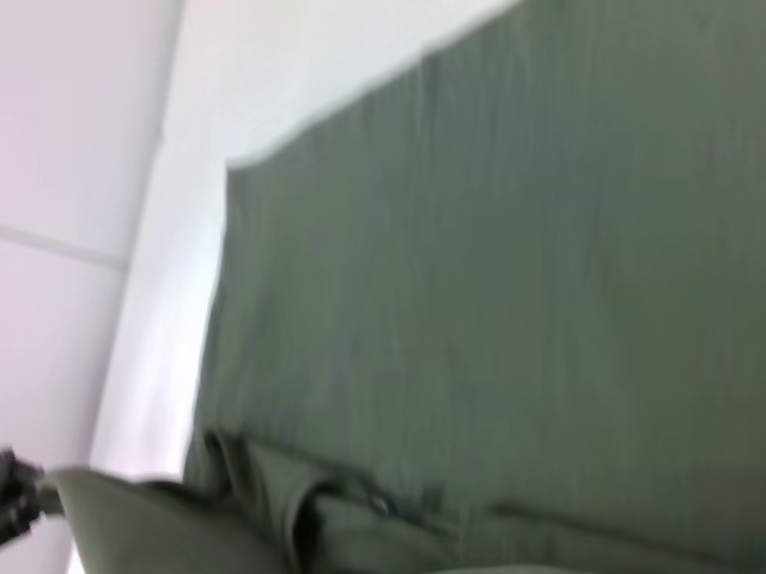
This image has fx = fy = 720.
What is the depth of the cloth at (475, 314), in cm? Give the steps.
True size ~ 26.4 cm
Edges: (475, 32), (475, 514)
Size in the image = 514 - 32 = 482 px
Distance = focal length * true size / size in the image = 720 * 26.4 / 482 = 39.4 cm
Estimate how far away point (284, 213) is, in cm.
56.7
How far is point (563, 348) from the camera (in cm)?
31.5
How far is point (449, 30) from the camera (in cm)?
44.2
